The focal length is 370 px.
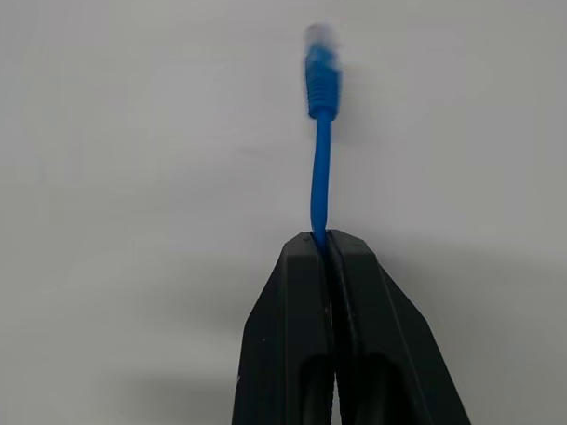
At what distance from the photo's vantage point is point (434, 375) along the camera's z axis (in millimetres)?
59

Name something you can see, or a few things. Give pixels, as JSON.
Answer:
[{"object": "blue cable", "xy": [318, 165]}]

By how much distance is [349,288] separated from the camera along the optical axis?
0.069 m

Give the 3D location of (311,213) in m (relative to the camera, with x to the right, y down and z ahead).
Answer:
(0.007, 0.000, 0.093)

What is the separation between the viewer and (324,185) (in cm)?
9.4

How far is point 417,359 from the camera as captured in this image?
0.197 ft

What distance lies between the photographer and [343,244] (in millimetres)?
81

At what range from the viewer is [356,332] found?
0.062 m

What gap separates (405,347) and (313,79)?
0.074 meters

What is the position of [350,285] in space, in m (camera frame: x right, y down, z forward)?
(0.013, 0.014, 0.069)

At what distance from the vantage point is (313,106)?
0.100 m

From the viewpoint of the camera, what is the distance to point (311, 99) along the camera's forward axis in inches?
3.98
